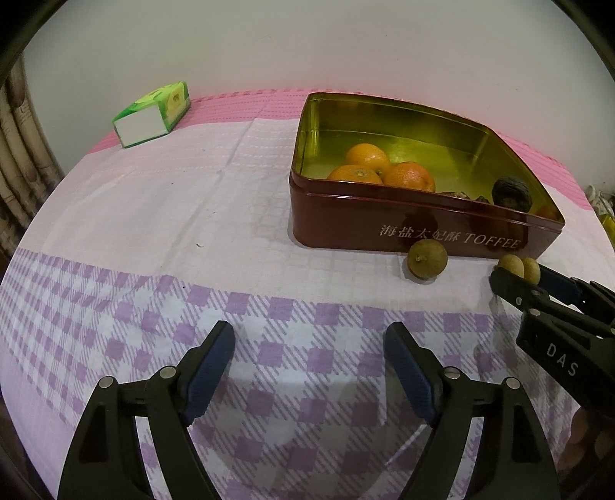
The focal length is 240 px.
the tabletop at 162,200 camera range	18 centimeters
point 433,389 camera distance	6 centimeters
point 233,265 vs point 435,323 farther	point 233,265
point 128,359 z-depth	10 centimeters
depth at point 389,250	15 centimeters
